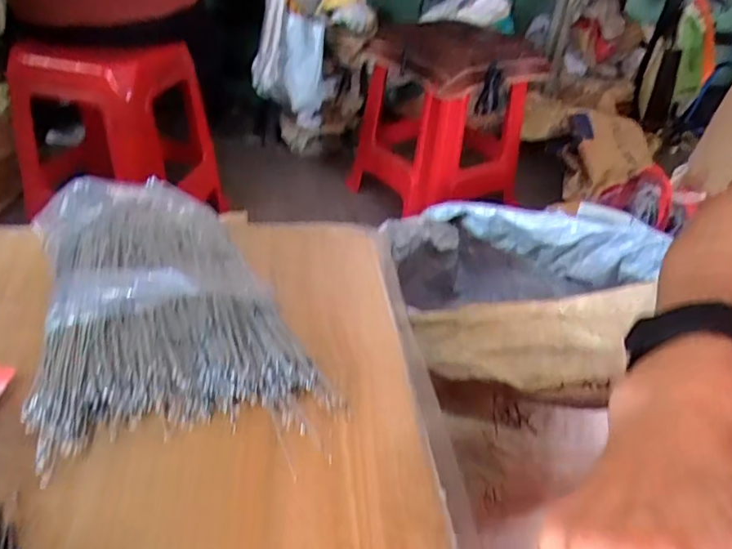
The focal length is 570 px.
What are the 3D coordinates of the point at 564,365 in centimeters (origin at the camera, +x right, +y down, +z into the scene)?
(16.4, 7.5, 47.6)

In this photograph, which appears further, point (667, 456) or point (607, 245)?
point (607, 245)

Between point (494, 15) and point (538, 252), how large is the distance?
1.657 meters

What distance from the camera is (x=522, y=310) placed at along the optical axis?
0.494 meters

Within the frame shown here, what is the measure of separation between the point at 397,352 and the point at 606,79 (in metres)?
2.118

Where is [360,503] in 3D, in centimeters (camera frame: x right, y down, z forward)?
(-0.3, 11.4, 28.6)

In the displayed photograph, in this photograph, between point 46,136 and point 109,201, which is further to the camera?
point 46,136

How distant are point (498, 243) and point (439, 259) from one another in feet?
0.266

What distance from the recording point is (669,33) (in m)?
2.009

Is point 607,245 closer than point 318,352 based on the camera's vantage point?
No

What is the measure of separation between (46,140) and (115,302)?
6.206 feet

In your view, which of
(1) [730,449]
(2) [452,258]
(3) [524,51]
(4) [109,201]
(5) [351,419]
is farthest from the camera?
(3) [524,51]

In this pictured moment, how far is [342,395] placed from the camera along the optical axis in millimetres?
338

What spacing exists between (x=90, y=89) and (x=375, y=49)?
81.5 cm

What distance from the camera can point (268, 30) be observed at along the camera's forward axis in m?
1.684

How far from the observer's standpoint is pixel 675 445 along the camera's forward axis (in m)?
0.214

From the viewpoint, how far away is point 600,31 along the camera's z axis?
2.116 metres

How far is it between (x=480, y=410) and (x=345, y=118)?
165.2cm

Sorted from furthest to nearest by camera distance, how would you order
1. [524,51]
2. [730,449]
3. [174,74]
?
[524,51]
[174,74]
[730,449]

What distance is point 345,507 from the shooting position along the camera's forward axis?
284 millimetres

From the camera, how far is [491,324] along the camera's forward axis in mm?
491

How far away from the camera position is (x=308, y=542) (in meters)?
0.269

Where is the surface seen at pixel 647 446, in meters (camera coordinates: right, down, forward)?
(0.109, 0.066, 0.222)
